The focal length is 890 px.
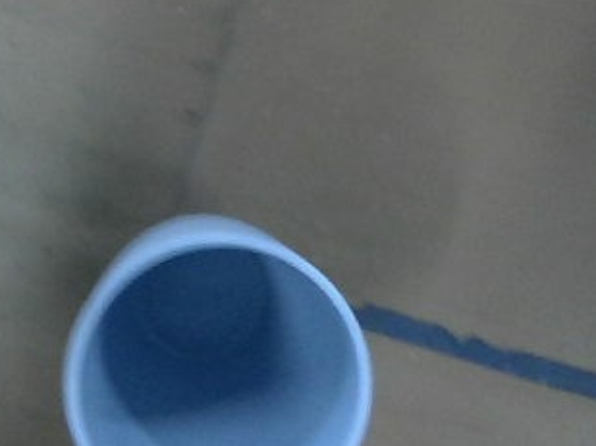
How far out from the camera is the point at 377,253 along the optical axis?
1.120ft

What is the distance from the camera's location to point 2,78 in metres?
0.311

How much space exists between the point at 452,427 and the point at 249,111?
0.475 feet

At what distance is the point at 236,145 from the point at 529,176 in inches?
4.40

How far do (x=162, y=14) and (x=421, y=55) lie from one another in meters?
0.097

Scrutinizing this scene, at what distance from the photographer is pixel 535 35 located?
336 millimetres

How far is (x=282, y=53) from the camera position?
1.063ft

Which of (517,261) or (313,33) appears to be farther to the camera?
(517,261)

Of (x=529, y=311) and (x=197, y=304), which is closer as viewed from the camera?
(x=197, y=304)

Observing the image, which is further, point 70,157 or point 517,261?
point 517,261

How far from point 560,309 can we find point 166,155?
16.2 cm

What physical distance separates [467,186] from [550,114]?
0.135ft

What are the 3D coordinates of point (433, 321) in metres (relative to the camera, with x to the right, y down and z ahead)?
(0.051, 0.037, 0.349)

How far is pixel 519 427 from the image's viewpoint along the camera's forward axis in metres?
0.361

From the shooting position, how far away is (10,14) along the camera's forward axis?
308 millimetres

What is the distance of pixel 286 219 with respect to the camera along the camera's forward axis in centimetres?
33.4

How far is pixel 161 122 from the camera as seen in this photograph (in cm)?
32.2

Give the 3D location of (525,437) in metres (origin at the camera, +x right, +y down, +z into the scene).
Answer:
(0.087, 0.082, 0.361)

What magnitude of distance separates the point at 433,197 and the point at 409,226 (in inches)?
0.55

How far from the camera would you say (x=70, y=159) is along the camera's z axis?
320 mm

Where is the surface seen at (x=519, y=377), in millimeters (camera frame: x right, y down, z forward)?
(85, 59, 357)
